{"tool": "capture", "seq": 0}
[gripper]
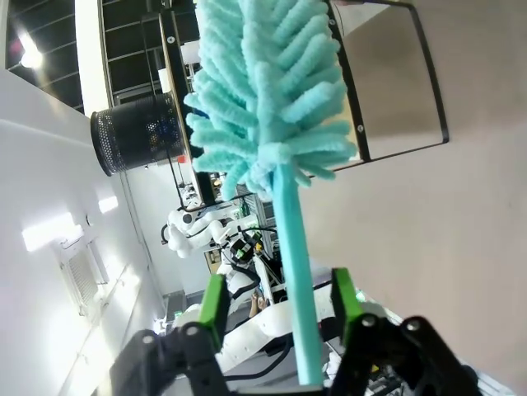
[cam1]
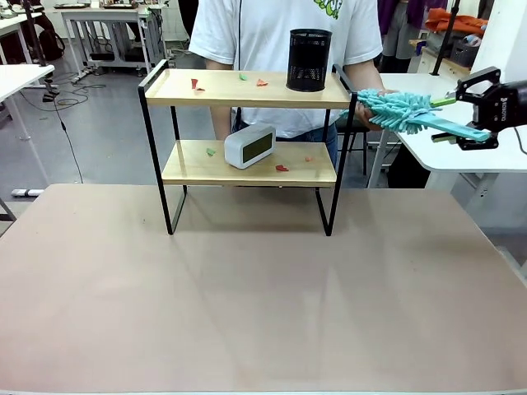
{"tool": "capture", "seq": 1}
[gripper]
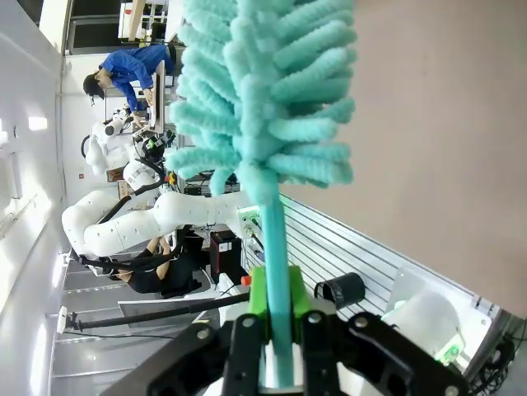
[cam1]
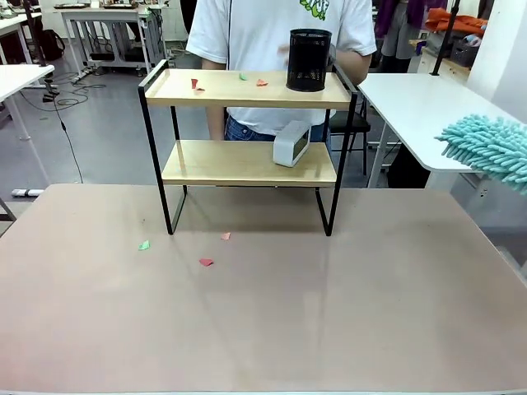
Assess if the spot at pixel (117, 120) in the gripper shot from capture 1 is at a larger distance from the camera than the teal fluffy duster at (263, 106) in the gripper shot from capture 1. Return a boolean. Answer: true
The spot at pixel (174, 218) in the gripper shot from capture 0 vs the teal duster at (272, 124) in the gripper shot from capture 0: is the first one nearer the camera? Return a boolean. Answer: false
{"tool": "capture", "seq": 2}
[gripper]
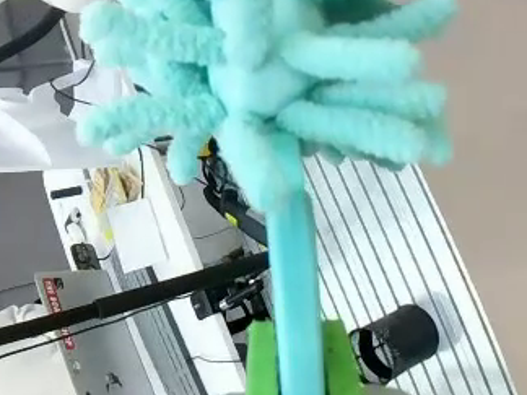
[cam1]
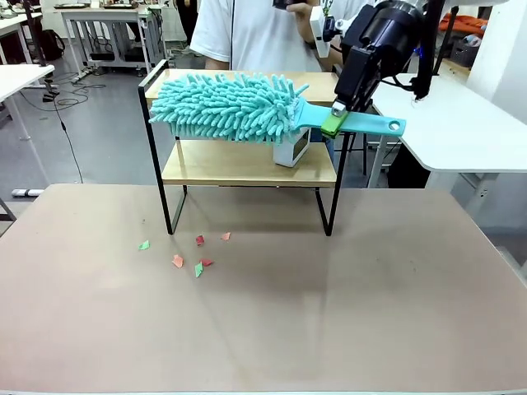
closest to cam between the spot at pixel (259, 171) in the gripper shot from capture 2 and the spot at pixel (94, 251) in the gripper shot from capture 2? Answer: The spot at pixel (259, 171) in the gripper shot from capture 2 and the spot at pixel (94, 251) in the gripper shot from capture 2 differ in depth, and the closer of them is the spot at pixel (259, 171) in the gripper shot from capture 2.
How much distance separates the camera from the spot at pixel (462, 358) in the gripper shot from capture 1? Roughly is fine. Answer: The distance between the lens and the spot at pixel (462, 358) in the gripper shot from capture 1 is 40 cm.
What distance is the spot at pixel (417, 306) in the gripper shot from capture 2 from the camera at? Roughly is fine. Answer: The estimated depth of the spot at pixel (417, 306) in the gripper shot from capture 2 from the camera is 75 cm.
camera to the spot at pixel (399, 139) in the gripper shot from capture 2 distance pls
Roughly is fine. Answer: The distance from the camera to the spot at pixel (399, 139) in the gripper shot from capture 2 comes out to 11 cm.
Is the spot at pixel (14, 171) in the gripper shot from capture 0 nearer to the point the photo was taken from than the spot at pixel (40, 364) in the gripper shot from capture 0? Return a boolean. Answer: false
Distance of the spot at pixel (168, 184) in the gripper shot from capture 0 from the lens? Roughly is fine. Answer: The camera sees the spot at pixel (168, 184) in the gripper shot from capture 0 at a depth of 609 cm.
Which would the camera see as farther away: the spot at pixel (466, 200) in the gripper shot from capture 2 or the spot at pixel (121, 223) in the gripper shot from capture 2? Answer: Comparing the spot at pixel (466, 200) in the gripper shot from capture 2 with the spot at pixel (121, 223) in the gripper shot from capture 2, the object at greater depth is the spot at pixel (121, 223) in the gripper shot from capture 2.
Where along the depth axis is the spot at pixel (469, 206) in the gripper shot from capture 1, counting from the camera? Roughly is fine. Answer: The spot at pixel (469, 206) in the gripper shot from capture 1 lies at roughly 30 cm from the camera.
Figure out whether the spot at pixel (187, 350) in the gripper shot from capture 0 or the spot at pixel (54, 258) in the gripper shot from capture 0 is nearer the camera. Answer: From the camera's viewpoint, the closer of the spot at pixel (54, 258) in the gripper shot from capture 0 and the spot at pixel (187, 350) in the gripper shot from capture 0 is the spot at pixel (187, 350) in the gripper shot from capture 0.
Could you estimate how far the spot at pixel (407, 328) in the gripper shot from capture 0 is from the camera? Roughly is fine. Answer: Along the camera's viewing axis, the spot at pixel (407, 328) in the gripper shot from capture 0 is 10 cm out.
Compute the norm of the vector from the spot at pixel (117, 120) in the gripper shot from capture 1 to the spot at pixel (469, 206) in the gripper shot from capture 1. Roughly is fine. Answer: The Euclidean distance from the spot at pixel (117, 120) in the gripper shot from capture 1 to the spot at pixel (469, 206) in the gripper shot from capture 1 measures 203 cm.
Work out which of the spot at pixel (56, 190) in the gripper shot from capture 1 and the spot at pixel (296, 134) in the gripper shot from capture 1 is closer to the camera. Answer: Of the spot at pixel (56, 190) in the gripper shot from capture 1 and the spot at pixel (296, 134) in the gripper shot from capture 1, the camera is closer to the spot at pixel (296, 134) in the gripper shot from capture 1.
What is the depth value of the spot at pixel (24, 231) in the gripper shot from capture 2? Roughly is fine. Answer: The z-distance from the camera to the spot at pixel (24, 231) in the gripper shot from capture 2 is 273 cm.
